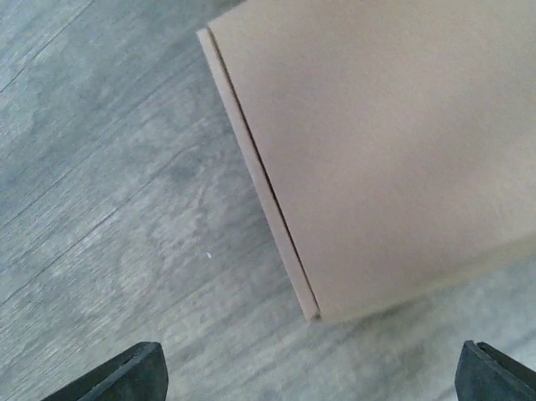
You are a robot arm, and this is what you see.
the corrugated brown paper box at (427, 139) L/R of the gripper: right
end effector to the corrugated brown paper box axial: 5.5cm
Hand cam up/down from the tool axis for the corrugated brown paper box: up
